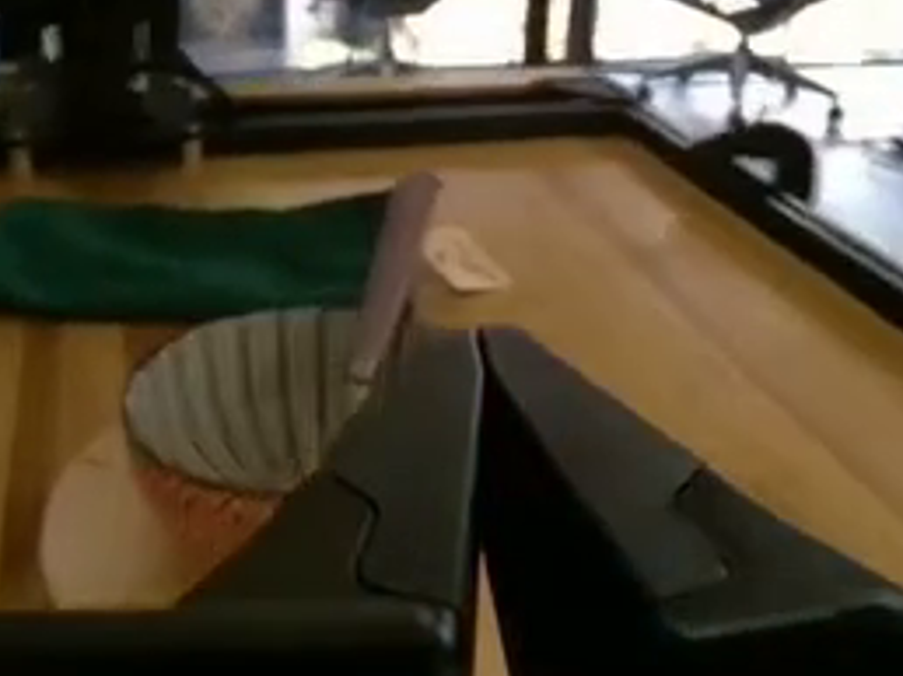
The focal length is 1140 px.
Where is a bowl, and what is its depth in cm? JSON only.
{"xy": [243, 397], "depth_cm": 40.7}
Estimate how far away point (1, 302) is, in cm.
54.1
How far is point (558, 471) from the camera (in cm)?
7.5
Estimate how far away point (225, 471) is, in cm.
38.0
